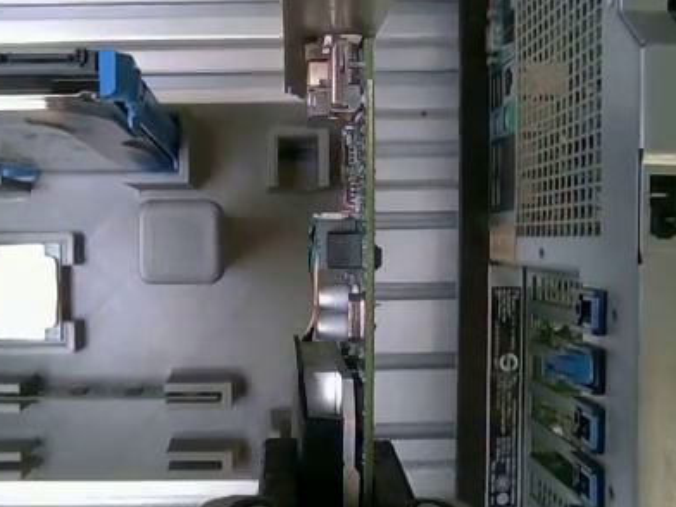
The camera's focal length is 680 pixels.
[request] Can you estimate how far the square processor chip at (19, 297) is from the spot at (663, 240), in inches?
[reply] 11.7 inches
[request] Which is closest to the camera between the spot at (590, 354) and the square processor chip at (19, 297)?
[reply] the spot at (590, 354)
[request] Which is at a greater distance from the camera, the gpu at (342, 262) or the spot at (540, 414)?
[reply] the spot at (540, 414)
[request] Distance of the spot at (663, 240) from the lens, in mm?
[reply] 218 millimeters
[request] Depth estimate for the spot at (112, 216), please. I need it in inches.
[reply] 14.3 inches
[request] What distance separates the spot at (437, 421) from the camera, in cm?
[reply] 38.8 centimeters
